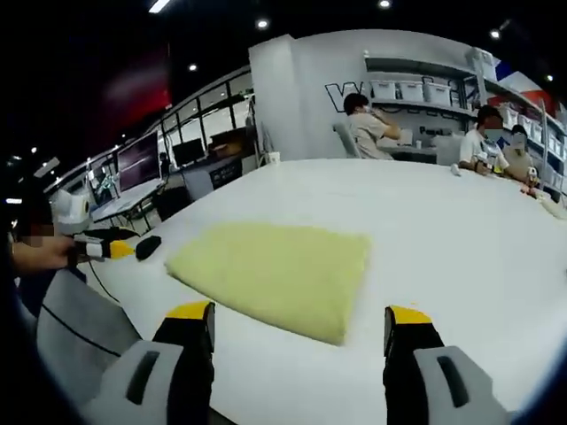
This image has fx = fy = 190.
Taking depth into account, the spot at pixel (232,180) and the spot at pixel (304,153) are 1.09 m apart.
The range from the camera to the spot at pixel (406,116) is 1.96 m.
The range from the camera to the spot at pixel (392,77) is 1.75 m.
Between the spot at pixel (252,101) and the spot at pixel (240,92), the one more in the foreground is the spot at pixel (252,101).
The spot at pixel (304,153) sits 2.59 m from the camera.
From where the picture was taken, the spot at pixel (311,97) is about 2.34 m away.
The spot at pixel (311,97) and the spot at pixel (392,77) are 1.26 m apart.
